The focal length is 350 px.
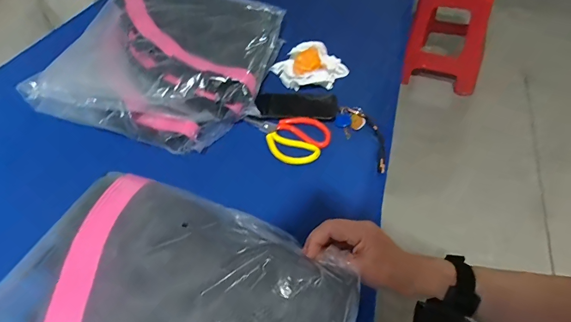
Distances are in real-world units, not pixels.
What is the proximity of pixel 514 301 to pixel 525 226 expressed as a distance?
42.38 inches

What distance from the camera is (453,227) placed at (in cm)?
133.9

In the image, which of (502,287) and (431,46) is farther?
(431,46)

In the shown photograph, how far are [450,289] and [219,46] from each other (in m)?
0.570

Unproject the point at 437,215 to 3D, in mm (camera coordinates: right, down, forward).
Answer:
(578, 208, 1336)

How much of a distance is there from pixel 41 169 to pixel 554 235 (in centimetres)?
158.8

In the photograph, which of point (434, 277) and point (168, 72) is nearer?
point (434, 277)

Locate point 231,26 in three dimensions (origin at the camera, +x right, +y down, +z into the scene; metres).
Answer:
(-0.113, -0.280, 0.731)

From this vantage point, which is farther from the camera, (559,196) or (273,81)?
(559,196)

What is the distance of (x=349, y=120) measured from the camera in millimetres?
662

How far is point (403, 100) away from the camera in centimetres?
195.0

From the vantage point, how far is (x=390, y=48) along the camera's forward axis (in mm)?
1076

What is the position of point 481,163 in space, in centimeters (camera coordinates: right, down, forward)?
(67.6, 0.7, 121.3)

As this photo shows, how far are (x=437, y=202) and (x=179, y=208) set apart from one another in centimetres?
112.3

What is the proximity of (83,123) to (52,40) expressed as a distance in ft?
1.602

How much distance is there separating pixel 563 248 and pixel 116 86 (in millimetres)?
1540

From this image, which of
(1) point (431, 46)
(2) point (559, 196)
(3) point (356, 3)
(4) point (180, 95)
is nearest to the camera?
(4) point (180, 95)

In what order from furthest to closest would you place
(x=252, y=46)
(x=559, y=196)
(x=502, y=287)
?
(x=559, y=196)
(x=252, y=46)
(x=502, y=287)

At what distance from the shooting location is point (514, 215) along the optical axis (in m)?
1.270

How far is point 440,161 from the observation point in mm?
1234

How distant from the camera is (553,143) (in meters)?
1.150

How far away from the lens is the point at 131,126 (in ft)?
2.162

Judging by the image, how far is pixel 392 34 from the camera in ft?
3.415
